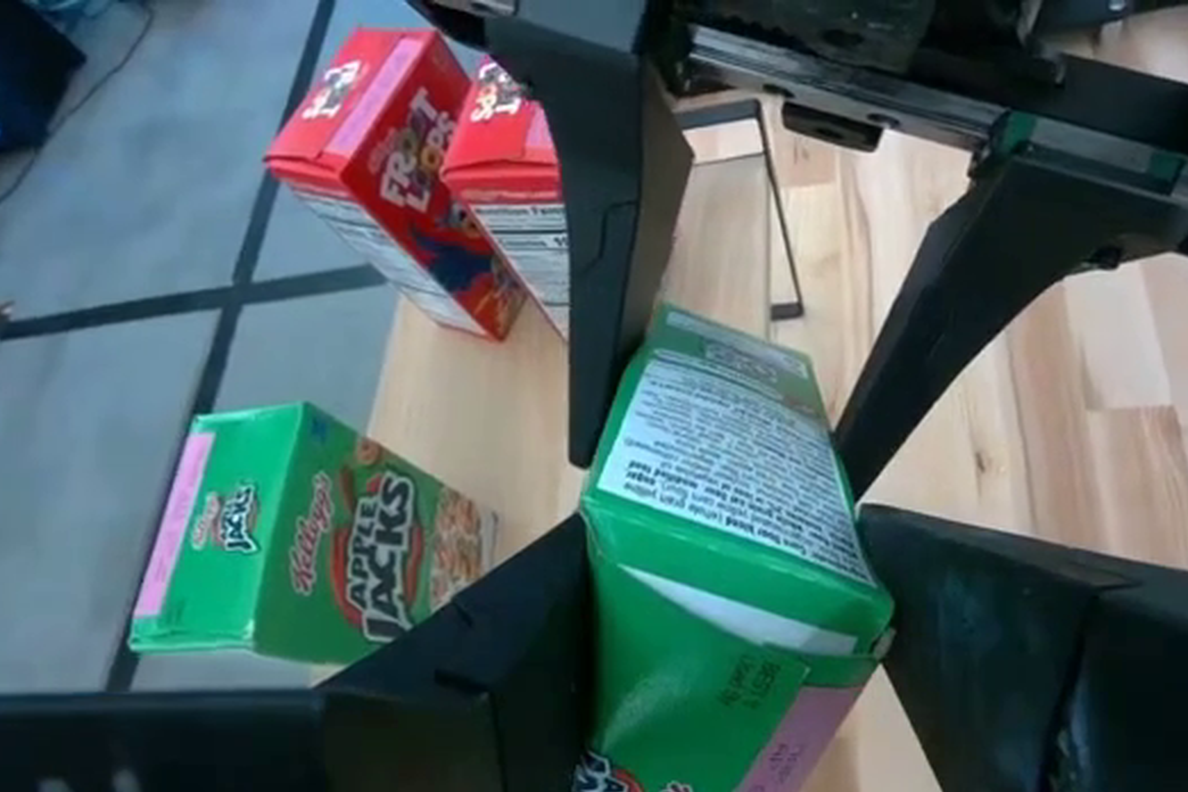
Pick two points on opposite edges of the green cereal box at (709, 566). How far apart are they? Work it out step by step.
True size: about 3.5 cm
Opposite edges: (592, 562), (870, 572)
Size in the image = sqrt((870 - 592)^2 + (572 - 562)^2) = 278 px
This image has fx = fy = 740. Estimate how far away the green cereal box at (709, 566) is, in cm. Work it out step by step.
Depth = focal length * true size / size in the image = 740 * 3.5 / 278 = 9.3 cm
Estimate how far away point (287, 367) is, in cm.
182.1
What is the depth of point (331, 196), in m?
0.281
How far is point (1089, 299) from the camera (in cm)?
44.0
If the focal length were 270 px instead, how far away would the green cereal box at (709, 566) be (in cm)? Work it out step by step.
Depth = focal length * true size / size in the image = 270 * 3.5 / 278 = 3.4 cm
